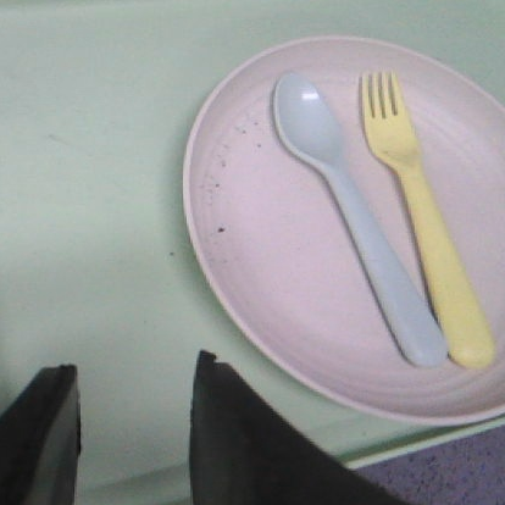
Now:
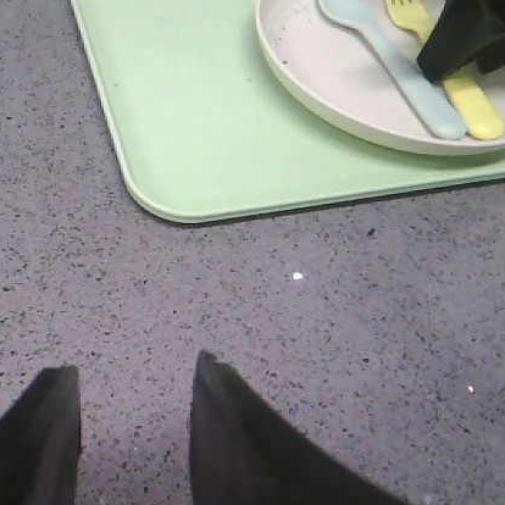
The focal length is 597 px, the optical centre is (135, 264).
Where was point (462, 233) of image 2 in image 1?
out of view
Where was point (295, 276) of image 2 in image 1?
out of view
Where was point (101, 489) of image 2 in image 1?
out of view
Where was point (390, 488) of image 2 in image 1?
out of view
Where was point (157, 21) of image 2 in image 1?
[50, 143]
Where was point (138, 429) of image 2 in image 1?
out of view
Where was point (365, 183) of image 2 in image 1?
hidden
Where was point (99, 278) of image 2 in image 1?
out of view
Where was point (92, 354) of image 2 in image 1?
out of view
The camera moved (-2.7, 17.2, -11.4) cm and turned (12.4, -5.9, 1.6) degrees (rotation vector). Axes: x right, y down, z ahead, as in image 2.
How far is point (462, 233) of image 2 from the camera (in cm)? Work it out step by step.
Match in image 1: out of view, so can't triangulate
Estimated depth ≈ 32.5 cm
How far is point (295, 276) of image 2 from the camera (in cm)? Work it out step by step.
Match in image 1: out of view, so can't triangulate
Estimated depth ≈ 30.1 cm
